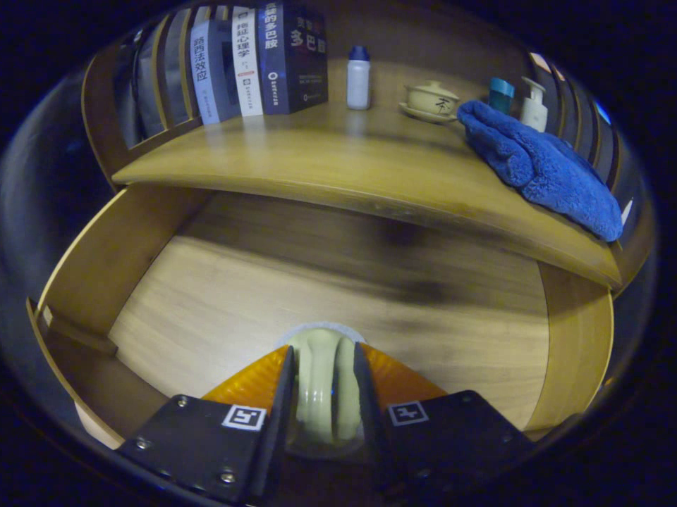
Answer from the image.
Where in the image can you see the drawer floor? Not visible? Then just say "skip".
[304, 282]
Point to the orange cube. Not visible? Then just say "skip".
skip
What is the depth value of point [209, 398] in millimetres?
I'd say 66mm.
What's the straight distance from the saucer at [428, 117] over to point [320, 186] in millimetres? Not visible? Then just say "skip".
I get 254mm.
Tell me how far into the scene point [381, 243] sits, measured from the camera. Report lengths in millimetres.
247mm.
